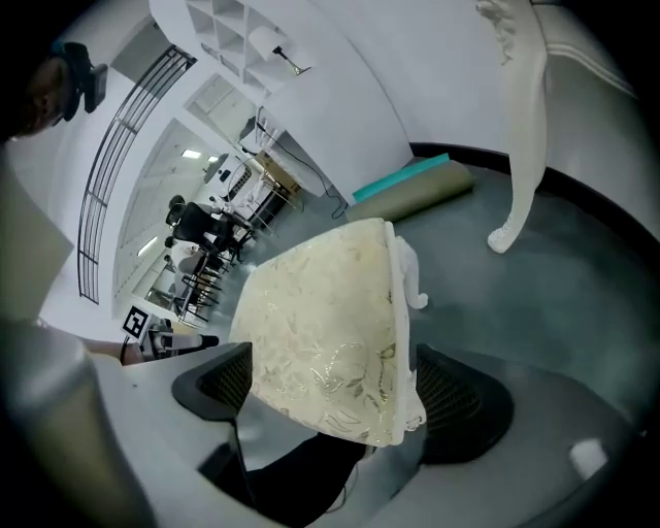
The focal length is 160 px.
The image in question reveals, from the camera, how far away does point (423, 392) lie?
5.9cm

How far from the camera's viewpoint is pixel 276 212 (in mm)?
1900

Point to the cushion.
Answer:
[330,331]

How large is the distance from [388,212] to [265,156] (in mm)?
1525

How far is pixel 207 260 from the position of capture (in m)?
2.140

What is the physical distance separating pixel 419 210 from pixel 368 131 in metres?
0.477

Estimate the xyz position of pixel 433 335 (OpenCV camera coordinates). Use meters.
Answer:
(0.301, 0.201, 0.398)

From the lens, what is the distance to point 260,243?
1770 millimetres

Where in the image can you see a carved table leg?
(521, 135)

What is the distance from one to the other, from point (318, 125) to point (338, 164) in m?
0.203

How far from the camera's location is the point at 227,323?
1461 millimetres

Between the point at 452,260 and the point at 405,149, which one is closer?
the point at 452,260

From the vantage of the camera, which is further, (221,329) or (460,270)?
(221,329)

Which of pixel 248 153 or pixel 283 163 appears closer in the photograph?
pixel 283 163

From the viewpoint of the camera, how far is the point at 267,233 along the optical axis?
176.1 centimetres

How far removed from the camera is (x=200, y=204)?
1468mm

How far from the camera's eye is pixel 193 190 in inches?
126.06

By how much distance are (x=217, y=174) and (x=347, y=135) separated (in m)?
1.697

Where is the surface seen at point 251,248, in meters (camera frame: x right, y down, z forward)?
(-1.080, -0.266, 1.953)
